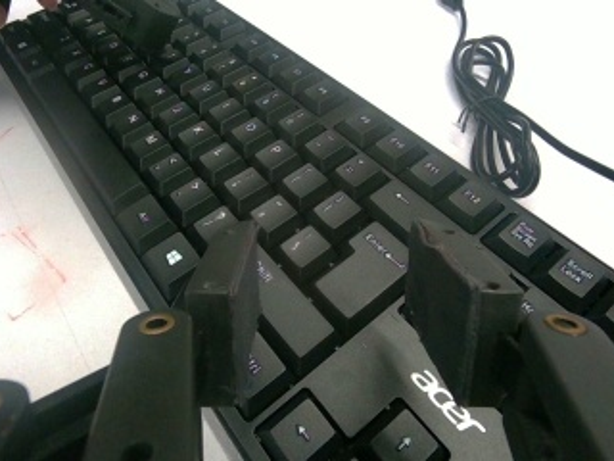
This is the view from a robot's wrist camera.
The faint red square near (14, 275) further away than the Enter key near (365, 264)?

Yep

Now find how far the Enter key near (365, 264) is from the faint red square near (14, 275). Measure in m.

0.140 meters

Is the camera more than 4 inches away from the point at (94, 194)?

Yep

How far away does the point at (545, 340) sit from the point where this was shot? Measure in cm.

6.5 centimeters

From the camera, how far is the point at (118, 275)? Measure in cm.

16.3 centimeters

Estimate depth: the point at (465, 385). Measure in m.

0.077 meters

